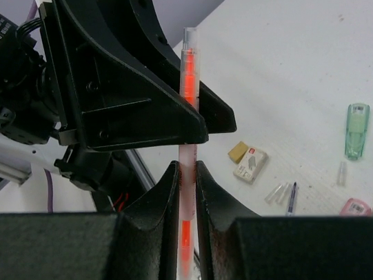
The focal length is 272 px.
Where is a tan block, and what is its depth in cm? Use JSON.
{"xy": [239, 151], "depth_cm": 44.3}
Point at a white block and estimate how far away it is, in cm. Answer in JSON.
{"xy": [253, 165], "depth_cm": 41.6}
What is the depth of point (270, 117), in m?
0.46
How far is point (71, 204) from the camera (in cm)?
58.7
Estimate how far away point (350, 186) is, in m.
0.35
